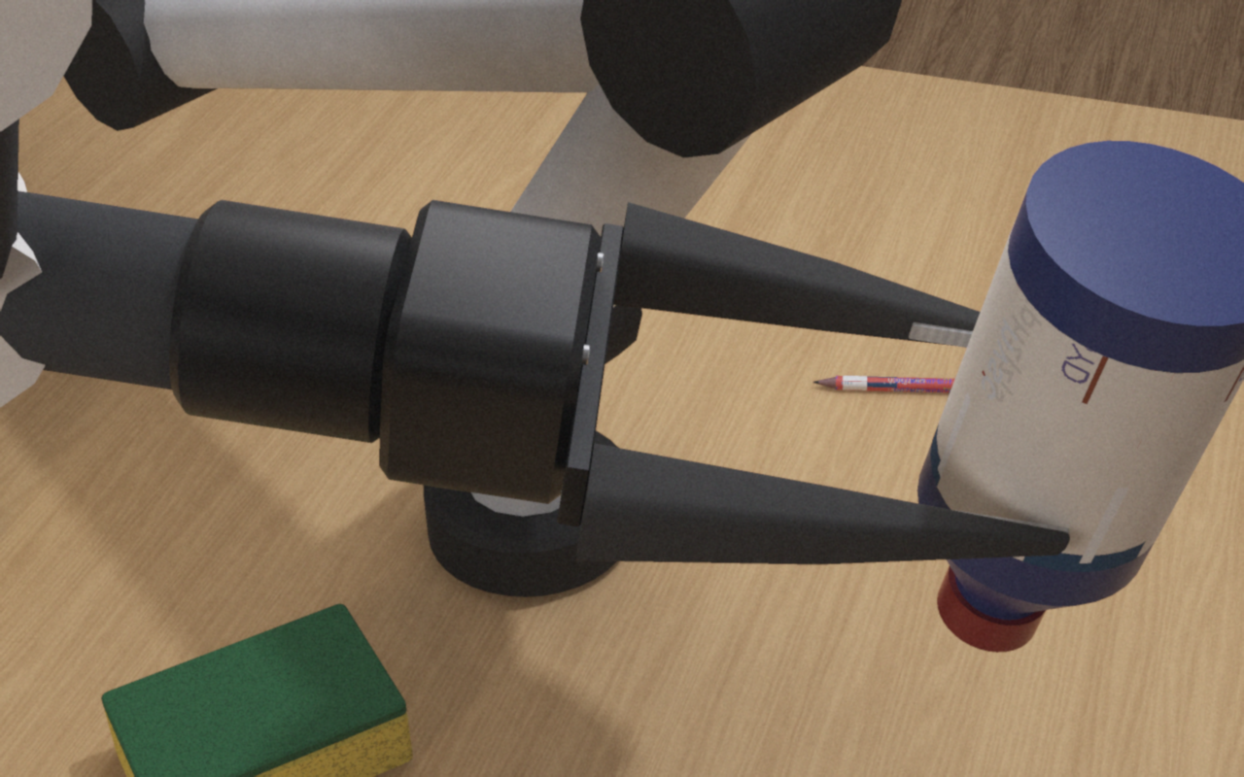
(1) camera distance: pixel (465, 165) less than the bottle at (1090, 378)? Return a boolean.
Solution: False
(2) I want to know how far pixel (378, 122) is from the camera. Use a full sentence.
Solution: Pixel (378, 122) lies at roughly 1173 millimetres from the camera.
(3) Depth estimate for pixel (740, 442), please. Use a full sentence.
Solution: Along the camera's viewing axis, pixel (740, 442) is 904 millimetres out.
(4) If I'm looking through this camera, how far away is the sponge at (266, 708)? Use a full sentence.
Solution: Measured from the camera, the sponge at (266, 708) is 721 millimetres away.
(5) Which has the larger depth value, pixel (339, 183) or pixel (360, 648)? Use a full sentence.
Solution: Out of pixel (339, 183) and pixel (360, 648), the one further from the camera is pixel (339, 183).
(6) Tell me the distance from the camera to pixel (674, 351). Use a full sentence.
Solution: From the lens, pixel (674, 351) is about 967 millimetres away.
